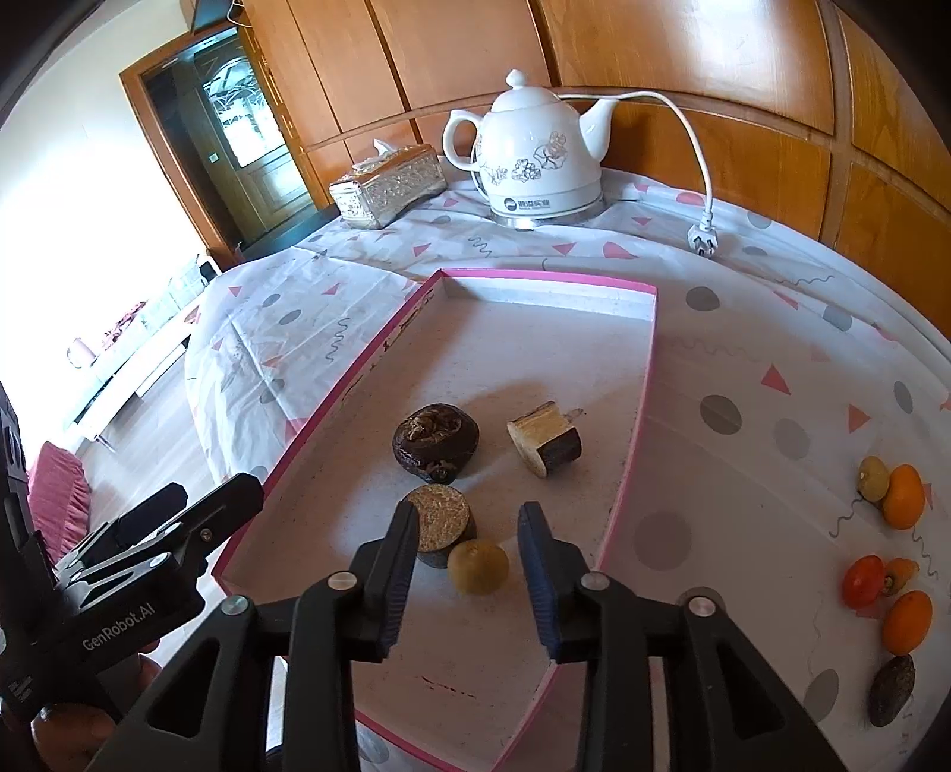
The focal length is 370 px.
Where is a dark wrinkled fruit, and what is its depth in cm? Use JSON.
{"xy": [435, 441], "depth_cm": 18.8}
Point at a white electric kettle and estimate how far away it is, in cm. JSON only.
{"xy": [535, 161], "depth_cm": 31.3}
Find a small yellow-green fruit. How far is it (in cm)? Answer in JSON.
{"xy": [479, 566], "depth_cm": 14.0}
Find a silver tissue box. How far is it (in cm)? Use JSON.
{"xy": [387, 184], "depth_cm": 48.2}
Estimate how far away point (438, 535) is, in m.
0.153
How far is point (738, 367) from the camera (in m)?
0.196
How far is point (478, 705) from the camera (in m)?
0.122
